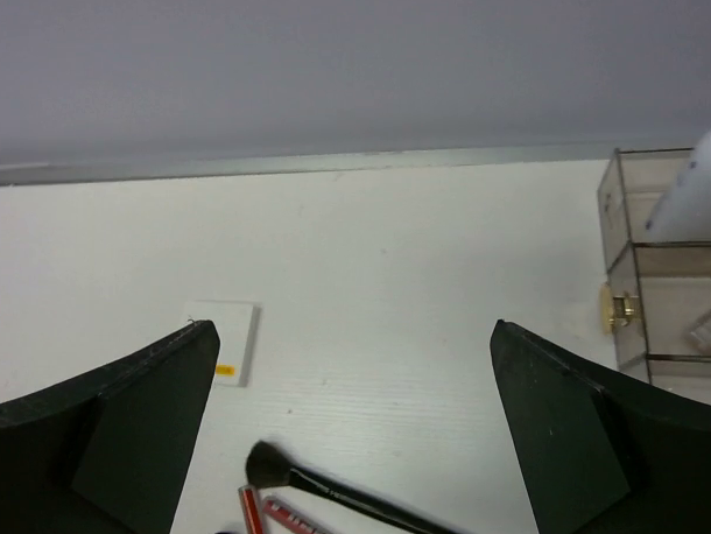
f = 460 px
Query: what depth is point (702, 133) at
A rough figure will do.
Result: About 42 cm from the camera.
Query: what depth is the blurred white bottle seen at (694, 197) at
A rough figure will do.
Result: About 29 cm from the camera.
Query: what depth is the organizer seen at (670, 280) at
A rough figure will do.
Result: About 36 cm from the camera.
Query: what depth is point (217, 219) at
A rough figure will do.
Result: About 49 cm from the camera.
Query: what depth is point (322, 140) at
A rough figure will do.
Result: About 49 cm from the camera.
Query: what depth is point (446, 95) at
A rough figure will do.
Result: About 41 cm from the camera.
